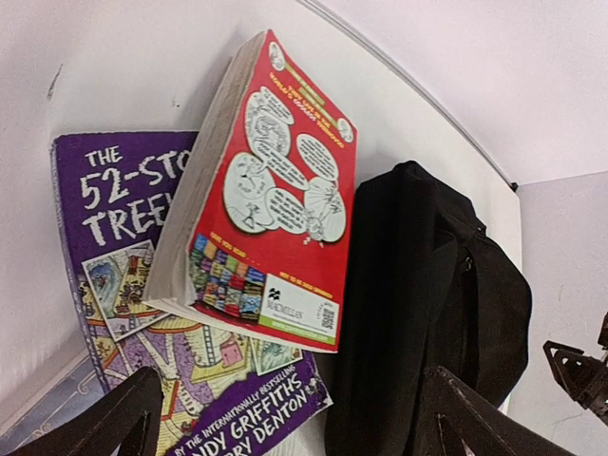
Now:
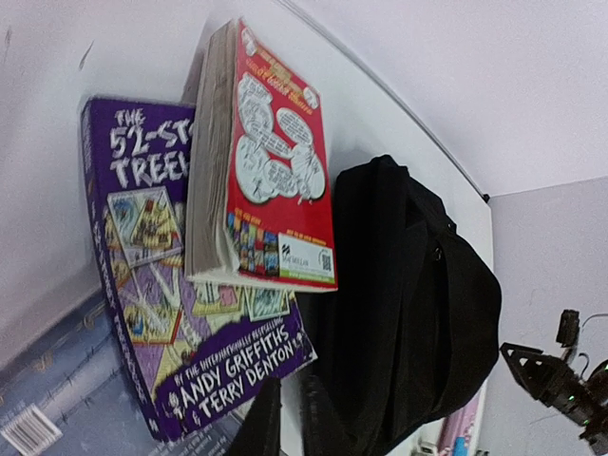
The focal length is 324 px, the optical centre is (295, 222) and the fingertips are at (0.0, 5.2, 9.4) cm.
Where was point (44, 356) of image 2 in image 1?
[42, 426]
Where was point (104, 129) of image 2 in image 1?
[74, 176]
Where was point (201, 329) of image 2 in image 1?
[203, 395]
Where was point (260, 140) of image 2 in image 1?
[269, 161]
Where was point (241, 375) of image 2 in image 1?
[249, 435]
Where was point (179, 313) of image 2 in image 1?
[176, 383]
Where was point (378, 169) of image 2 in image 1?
[403, 180]
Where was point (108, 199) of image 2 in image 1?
[83, 263]
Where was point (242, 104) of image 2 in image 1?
[253, 117]
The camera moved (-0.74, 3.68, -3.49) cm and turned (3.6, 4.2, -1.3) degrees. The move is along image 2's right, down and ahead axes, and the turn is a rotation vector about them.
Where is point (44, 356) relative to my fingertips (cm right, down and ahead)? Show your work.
Same point in image 1: (42, 426)
Lens distortion: too large to triangulate
Depth by eye ≈ 12.6 cm
Right of the camera ≈ -13.4 cm
Down from the camera ≈ 7.2 cm
From the fingertips = (right, down, depth) - fingertips = (-13.4, 7.2, 12.6) - (0.0, 5.2, 9.4) = (-13.4, 2.0, 3.2) cm
Between the fingers? no
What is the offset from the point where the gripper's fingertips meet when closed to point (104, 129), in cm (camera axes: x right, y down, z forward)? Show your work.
Same point in image 1: (74, 176)
Lens distortion: too large to triangulate
Depth by eye ≈ 15.9 cm
Right of the camera ≈ -11.0 cm
Down from the camera ≈ -5.3 cm
From the fingertips = (right, down, depth) - fingertips = (-11.0, -5.3, 15.9) - (0.0, 5.2, 9.4) = (-11.0, -10.5, 6.5) cm
Between the fingers? no
